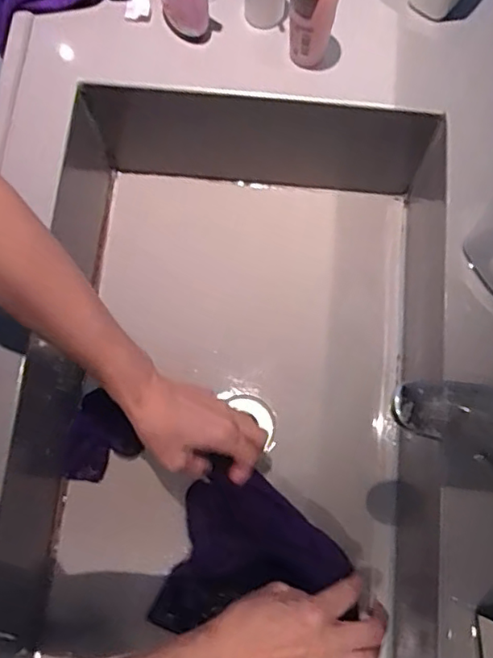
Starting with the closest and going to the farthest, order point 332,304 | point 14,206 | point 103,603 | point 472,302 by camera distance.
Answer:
point 14,206 < point 472,302 < point 103,603 < point 332,304

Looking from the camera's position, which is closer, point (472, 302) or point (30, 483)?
point (472, 302)

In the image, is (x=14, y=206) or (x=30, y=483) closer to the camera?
(x=14, y=206)

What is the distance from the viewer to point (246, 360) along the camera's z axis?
669 millimetres

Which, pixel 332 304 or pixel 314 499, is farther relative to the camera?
pixel 332 304

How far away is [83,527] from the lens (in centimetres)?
59.6

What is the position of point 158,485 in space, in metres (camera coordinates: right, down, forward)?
(-0.095, 0.170, 0.605)

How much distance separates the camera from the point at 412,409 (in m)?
0.372

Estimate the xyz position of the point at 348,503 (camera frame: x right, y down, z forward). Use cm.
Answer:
(11.0, 19.1, 59.9)

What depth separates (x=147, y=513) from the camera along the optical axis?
59.8cm

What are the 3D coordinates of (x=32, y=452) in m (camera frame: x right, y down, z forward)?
(-0.230, 0.136, 0.612)

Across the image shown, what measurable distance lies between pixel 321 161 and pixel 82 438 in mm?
415

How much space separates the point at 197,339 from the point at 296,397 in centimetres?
13.8

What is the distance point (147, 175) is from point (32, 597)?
19.52 inches

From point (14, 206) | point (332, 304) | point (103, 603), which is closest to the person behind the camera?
point (14, 206)

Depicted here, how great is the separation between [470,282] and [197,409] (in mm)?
270

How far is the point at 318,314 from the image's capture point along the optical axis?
679 millimetres

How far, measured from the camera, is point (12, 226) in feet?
1.299

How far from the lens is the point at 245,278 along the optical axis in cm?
71.1

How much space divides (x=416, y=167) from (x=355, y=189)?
7.9 centimetres

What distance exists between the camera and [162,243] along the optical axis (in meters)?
0.722

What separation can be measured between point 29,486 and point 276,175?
0.455m

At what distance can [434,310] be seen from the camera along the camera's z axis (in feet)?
2.170
